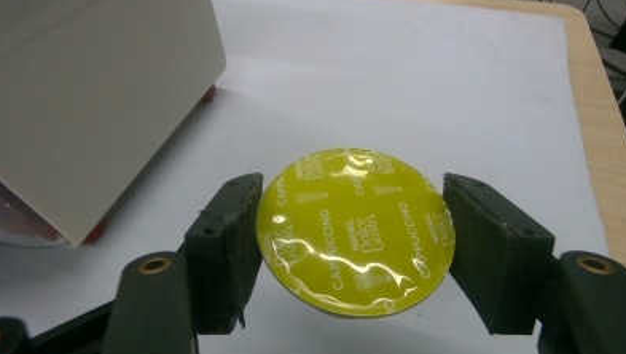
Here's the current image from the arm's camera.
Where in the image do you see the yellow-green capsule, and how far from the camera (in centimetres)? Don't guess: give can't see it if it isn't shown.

(354, 228), 9 cm

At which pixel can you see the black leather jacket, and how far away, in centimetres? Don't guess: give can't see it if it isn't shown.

can't see it

